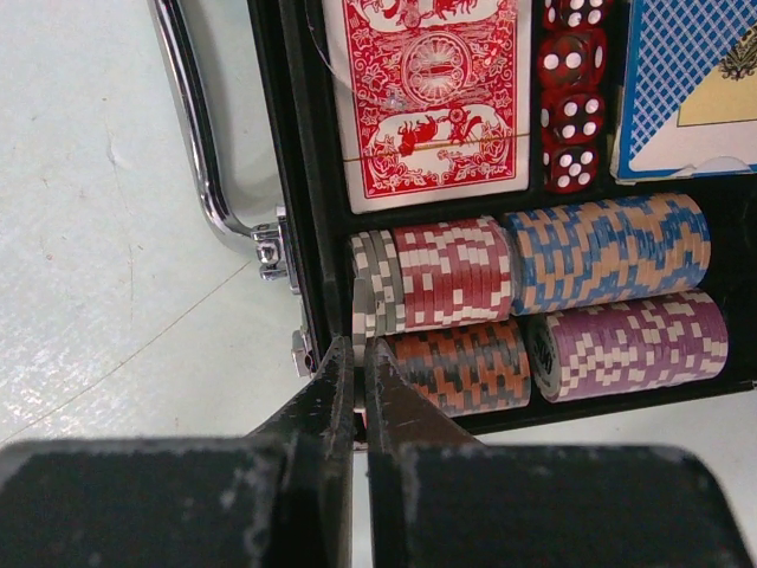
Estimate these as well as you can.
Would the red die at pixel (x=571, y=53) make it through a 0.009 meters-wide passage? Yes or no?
no
